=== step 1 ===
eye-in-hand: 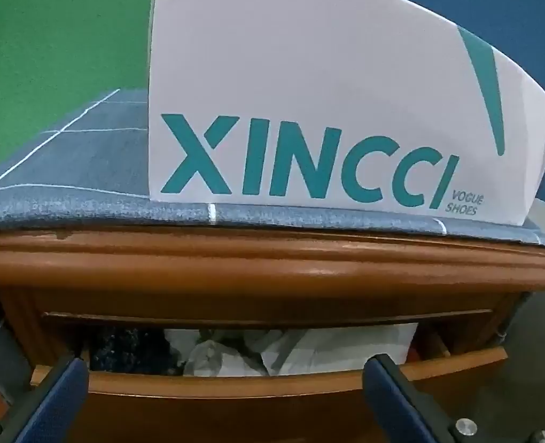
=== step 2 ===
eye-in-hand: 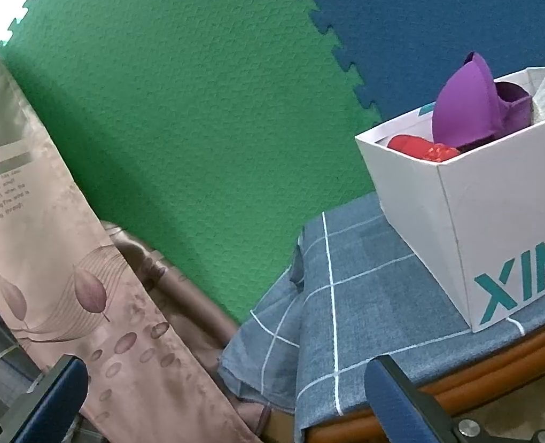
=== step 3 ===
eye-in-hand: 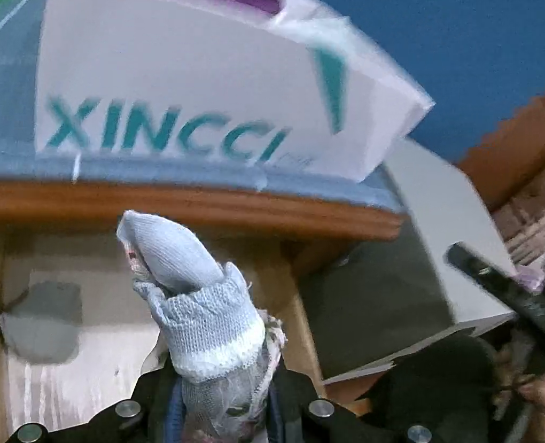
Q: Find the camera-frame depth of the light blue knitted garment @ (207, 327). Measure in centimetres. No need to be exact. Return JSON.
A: {"result_cm": 8}
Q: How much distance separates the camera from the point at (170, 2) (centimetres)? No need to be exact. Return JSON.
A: {"result_cm": 12}
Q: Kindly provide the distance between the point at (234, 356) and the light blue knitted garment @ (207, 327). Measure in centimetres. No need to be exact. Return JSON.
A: {"result_cm": 1}
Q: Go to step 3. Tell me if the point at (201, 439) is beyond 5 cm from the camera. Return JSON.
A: {"result": true}
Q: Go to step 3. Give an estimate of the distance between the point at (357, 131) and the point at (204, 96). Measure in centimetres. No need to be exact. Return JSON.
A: {"result_cm": 12}
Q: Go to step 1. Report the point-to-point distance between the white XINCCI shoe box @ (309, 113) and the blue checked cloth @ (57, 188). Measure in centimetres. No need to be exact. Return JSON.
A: {"result_cm": 13}
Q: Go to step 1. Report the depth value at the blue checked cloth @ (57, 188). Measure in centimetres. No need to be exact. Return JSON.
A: {"result_cm": 14}
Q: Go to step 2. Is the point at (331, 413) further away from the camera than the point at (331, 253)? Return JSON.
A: {"result": false}
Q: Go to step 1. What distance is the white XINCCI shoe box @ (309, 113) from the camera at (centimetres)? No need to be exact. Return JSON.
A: {"result_cm": 15}
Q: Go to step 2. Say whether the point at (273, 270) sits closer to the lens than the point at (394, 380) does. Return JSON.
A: {"result": false}
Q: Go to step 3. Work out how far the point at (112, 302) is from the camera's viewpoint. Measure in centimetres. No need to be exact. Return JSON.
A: {"result_cm": 35}
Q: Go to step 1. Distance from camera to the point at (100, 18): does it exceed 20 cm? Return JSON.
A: {"result": true}
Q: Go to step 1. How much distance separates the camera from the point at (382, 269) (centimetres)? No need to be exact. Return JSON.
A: {"result_cm": 17}
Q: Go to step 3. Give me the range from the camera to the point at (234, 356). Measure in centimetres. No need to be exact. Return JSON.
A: {"result_cm": 8}
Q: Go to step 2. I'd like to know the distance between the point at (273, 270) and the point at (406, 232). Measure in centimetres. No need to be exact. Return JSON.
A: {"result_cm": 39}
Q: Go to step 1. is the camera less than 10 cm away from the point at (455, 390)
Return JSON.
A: {"result": false}
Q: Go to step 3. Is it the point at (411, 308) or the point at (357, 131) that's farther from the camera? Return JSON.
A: {"result": "point at (411, 308)"}
